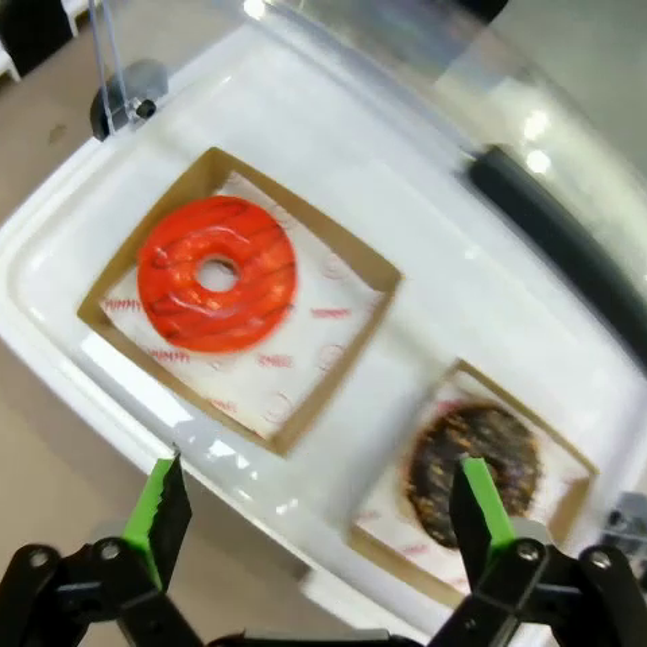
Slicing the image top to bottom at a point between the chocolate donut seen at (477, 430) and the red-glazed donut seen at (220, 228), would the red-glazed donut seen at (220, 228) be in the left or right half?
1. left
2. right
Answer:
1
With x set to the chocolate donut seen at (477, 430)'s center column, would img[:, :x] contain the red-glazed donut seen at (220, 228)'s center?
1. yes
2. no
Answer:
1
